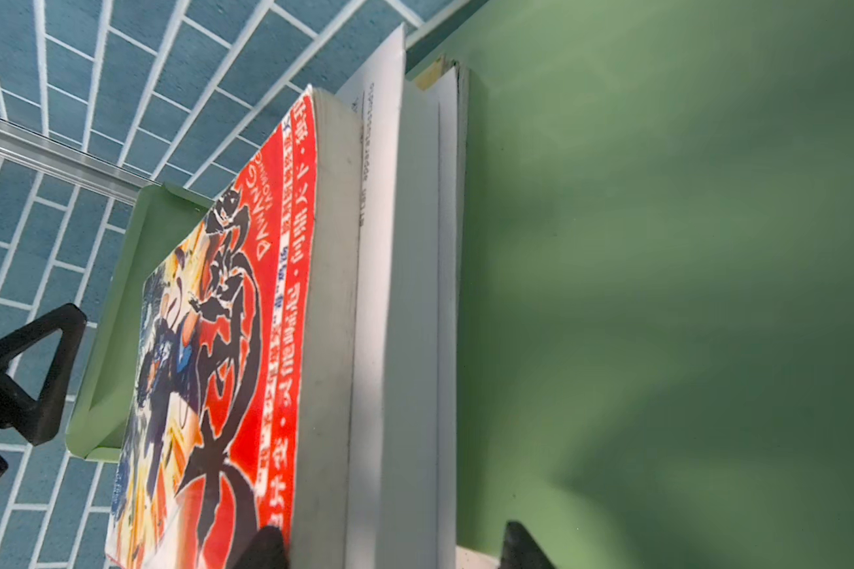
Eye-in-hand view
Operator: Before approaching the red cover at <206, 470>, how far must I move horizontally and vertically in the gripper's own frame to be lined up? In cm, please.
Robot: left by 5.7cm; down by 2.7cm
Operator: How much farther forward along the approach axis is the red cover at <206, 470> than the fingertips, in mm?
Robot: 45mm
